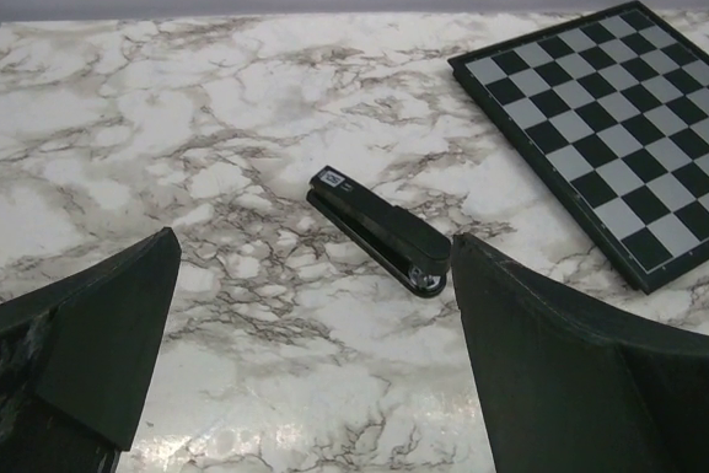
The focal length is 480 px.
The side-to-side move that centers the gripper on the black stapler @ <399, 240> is 6.0 cm to the right.
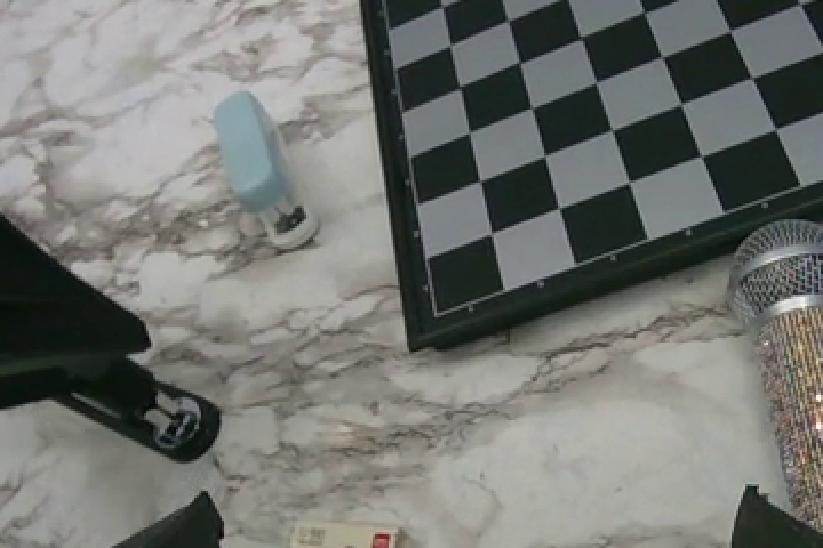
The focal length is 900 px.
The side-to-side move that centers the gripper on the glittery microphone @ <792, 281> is 11.8 cm to the right.
